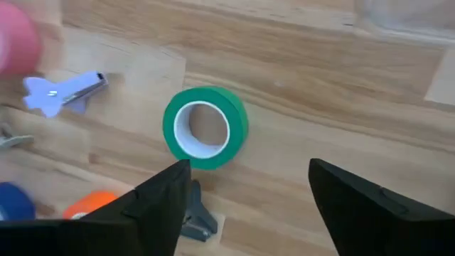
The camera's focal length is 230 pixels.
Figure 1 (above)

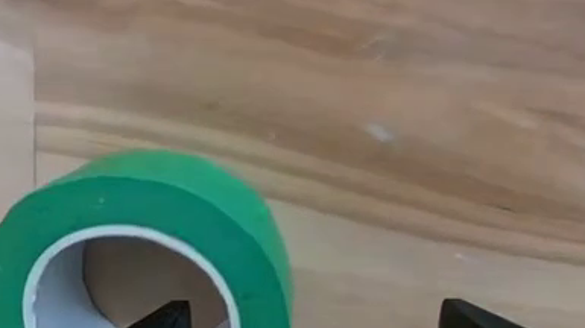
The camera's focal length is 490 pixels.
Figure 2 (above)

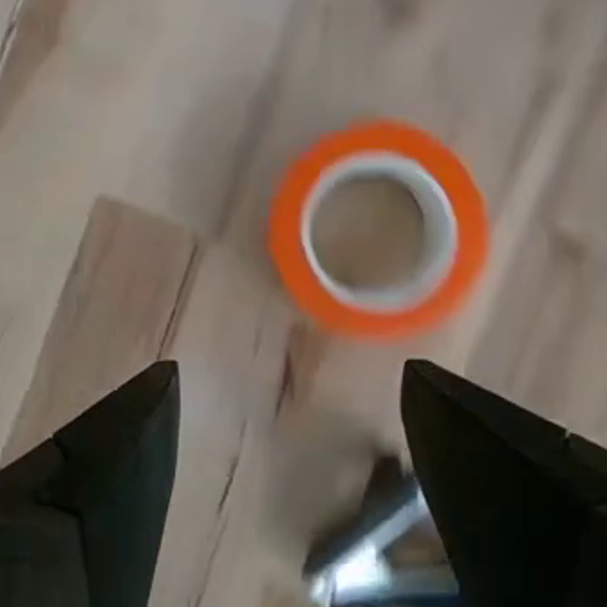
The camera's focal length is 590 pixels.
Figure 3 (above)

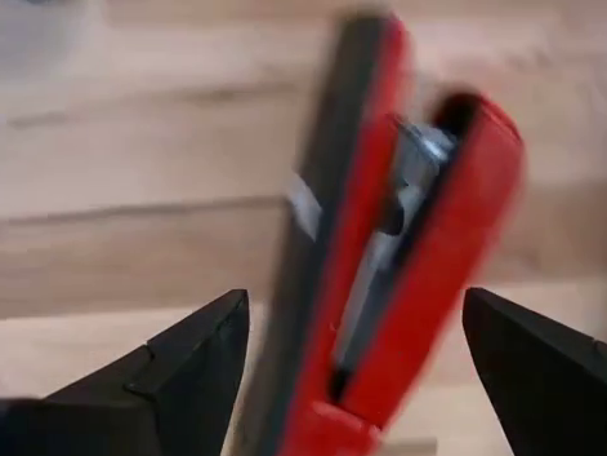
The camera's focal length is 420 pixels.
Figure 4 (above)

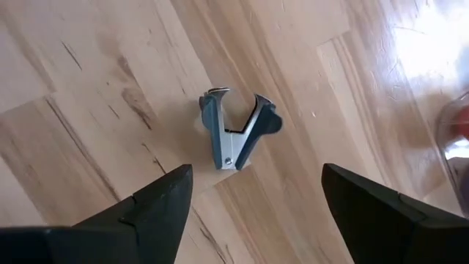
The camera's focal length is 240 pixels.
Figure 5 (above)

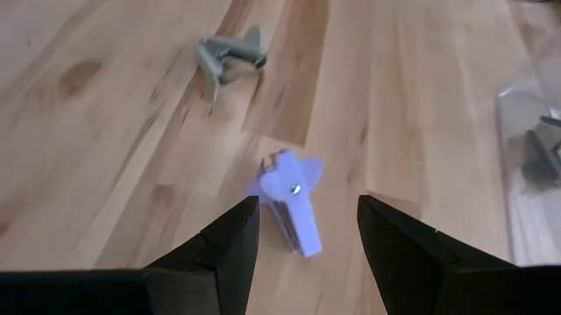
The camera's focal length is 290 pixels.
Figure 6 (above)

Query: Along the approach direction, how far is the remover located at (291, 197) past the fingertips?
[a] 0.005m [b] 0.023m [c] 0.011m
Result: [b] 0.023m
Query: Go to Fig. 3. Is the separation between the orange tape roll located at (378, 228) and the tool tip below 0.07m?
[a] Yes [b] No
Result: [b] No
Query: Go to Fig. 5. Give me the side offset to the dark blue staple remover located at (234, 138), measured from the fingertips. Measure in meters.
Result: 0.013m to the left
